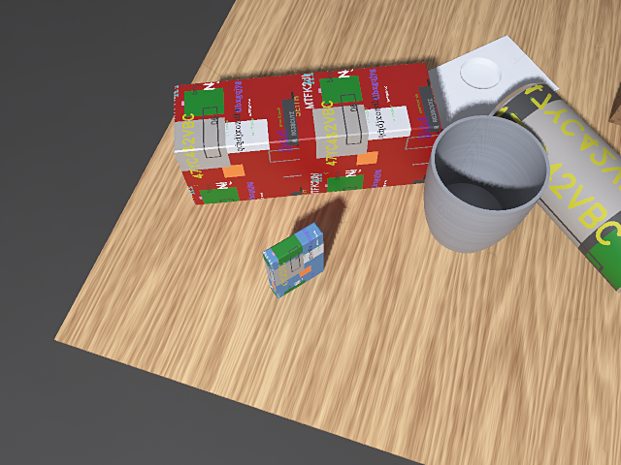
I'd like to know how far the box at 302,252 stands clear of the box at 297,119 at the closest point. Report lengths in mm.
Approximately 49 mm.
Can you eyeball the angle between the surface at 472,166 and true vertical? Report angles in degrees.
Approximately 10 degrees.
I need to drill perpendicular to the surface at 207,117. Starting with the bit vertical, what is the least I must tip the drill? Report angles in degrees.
Approximately 0 degrees.
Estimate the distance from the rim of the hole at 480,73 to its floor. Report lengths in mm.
Approximately 6 mm.
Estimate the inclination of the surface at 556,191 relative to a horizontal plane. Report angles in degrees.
Approximately 66 degrees.
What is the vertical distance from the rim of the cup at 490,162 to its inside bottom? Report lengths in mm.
Approximately 60 mm.
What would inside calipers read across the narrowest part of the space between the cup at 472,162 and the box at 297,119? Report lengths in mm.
Approximately 4 mm.
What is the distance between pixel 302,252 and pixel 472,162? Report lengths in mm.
Approximately 128 mm.
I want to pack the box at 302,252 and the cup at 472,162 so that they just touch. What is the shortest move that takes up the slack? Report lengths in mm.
Approximately 66 mm.
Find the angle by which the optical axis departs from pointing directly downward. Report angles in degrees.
Approximately 27 degrees.
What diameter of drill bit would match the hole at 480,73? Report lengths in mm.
Approximately 30 mm.
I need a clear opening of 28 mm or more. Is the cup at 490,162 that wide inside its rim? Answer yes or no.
Yes.
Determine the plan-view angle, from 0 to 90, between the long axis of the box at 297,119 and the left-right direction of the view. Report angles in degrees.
Approximately 6 degrees.
